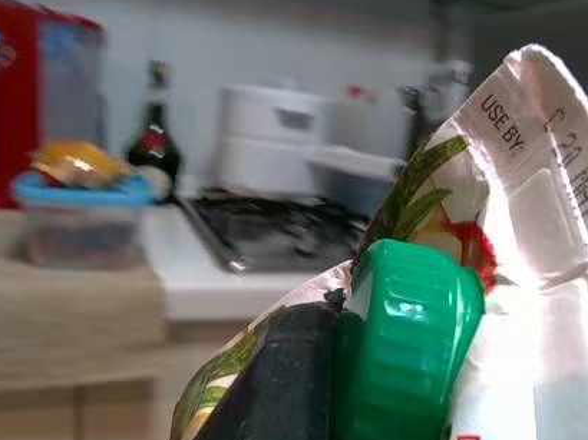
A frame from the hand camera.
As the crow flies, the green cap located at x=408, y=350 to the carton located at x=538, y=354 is 0.6 inches.
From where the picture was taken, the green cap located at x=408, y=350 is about 2.6 inches away.
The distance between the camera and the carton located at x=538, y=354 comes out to 2.5 inches.
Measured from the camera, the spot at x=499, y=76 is 3.5 inches away.
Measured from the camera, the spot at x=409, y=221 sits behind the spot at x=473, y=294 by 1.0 inches.
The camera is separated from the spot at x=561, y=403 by 2.3 inches.
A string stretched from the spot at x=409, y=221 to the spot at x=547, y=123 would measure 1.1 inches.
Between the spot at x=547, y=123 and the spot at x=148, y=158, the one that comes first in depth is the spot at x=547, y=123.
